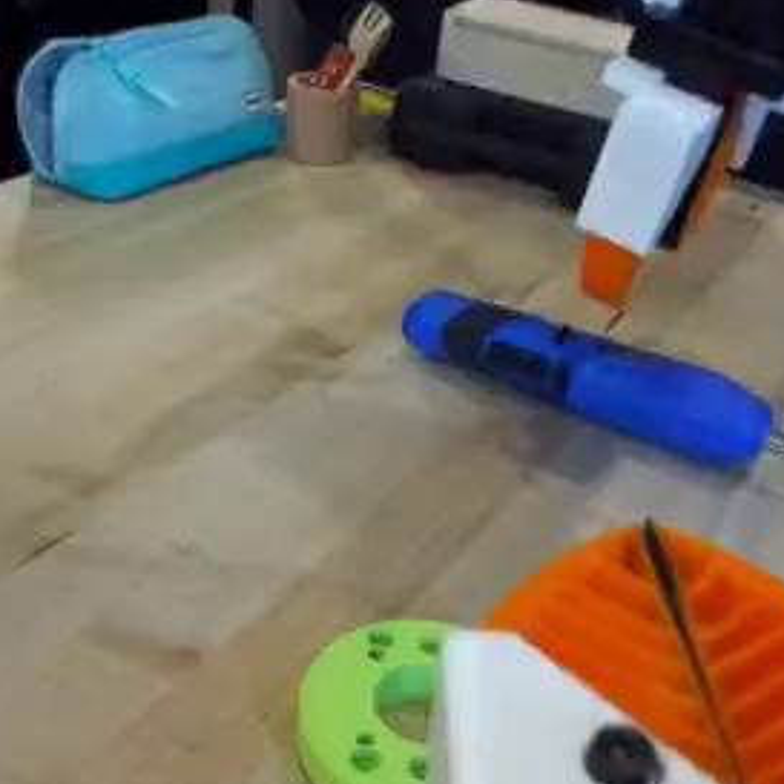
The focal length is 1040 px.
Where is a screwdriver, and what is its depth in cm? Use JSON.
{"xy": [627, 389], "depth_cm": 54.4}
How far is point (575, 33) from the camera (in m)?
0.870
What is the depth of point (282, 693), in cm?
38.5
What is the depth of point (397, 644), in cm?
38.5
